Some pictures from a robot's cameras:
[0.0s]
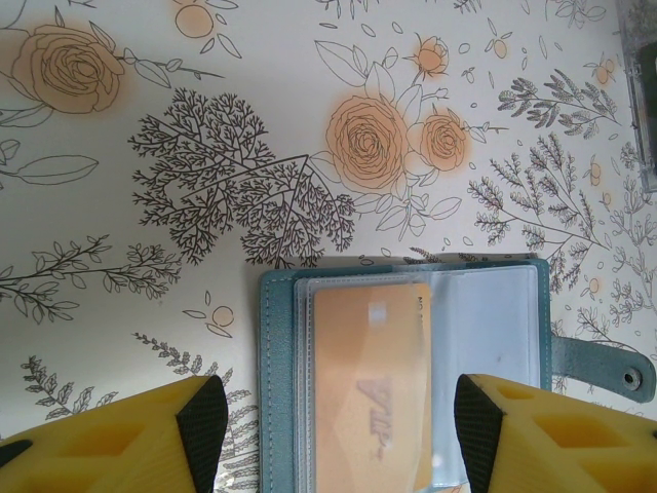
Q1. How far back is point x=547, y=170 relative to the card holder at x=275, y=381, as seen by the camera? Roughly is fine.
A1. 78 mm

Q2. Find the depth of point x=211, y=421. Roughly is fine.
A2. 85 mm

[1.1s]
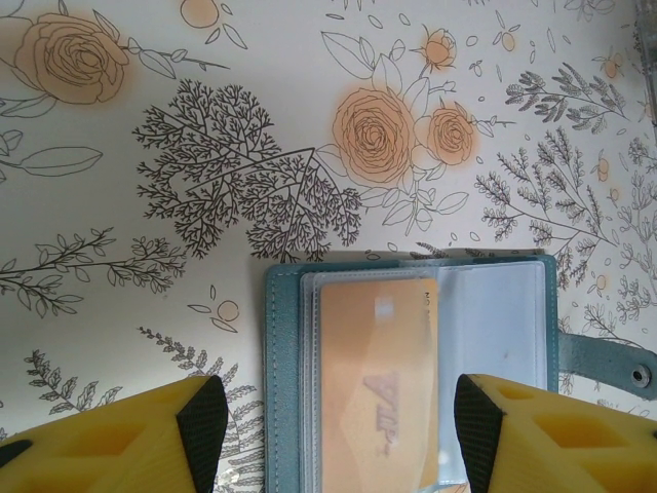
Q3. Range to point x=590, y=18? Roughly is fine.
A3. 232 mm

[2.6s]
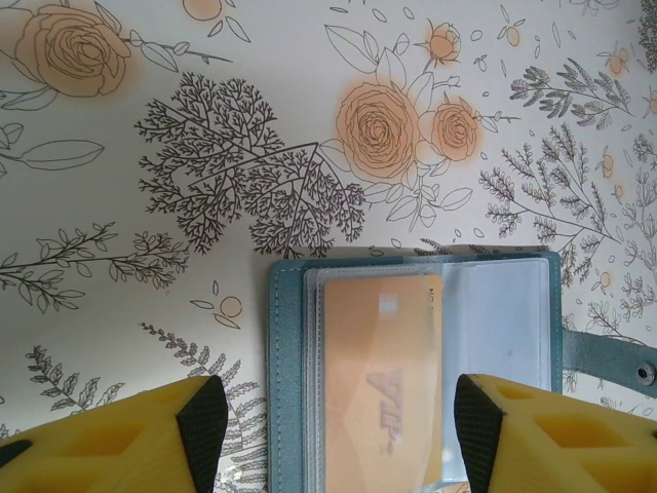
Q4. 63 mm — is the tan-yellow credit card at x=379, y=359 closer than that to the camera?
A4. no

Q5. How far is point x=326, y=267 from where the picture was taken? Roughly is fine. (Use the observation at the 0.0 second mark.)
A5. 159 mm

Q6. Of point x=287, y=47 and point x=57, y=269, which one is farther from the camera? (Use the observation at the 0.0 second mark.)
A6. point x=287, y=47

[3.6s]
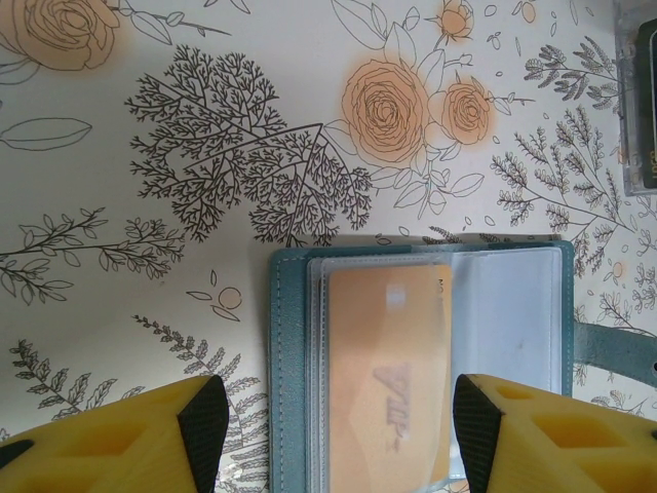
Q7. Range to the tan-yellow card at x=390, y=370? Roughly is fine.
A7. 144 mm

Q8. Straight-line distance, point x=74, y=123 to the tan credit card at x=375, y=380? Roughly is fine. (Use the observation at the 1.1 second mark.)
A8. 132 mm

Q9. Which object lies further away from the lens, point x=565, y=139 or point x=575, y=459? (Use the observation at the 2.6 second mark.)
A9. point x=565, y=139

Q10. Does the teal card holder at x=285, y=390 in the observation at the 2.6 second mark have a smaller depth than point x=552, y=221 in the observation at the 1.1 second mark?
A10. yes

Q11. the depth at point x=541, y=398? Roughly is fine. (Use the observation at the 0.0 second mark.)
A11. 75 mm

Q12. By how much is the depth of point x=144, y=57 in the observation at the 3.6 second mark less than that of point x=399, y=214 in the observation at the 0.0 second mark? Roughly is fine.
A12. 59 mm

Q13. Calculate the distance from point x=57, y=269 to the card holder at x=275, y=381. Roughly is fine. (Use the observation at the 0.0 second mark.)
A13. 78 mm

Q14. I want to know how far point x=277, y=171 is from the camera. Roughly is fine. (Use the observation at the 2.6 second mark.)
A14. 145 mm

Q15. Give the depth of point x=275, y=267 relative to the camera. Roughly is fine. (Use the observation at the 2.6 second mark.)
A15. 139 mm

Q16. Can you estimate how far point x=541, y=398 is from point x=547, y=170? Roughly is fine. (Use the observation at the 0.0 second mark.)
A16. 181 mm

